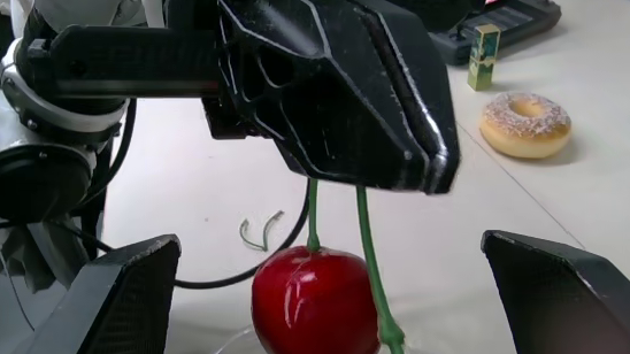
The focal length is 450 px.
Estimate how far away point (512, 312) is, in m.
0.090
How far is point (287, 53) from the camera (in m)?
0.071
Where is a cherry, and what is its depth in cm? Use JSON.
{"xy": [315, 314], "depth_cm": 8.9}
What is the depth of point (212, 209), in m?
0.434
